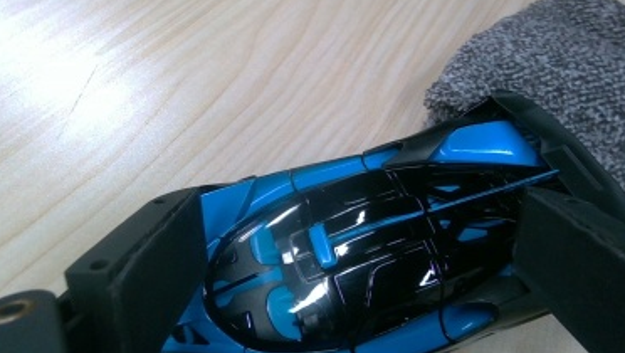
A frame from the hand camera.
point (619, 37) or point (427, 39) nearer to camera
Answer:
point (619, 37)
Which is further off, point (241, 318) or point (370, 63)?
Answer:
point (370, 63)
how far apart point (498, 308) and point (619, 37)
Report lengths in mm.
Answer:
124 mm
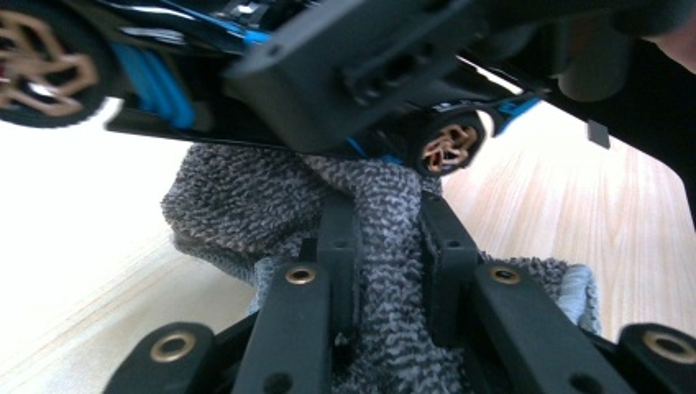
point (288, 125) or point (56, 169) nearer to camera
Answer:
point (288, 125)
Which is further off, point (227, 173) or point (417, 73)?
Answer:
point (227, 173)
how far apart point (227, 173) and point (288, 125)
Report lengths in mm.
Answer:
40 mm
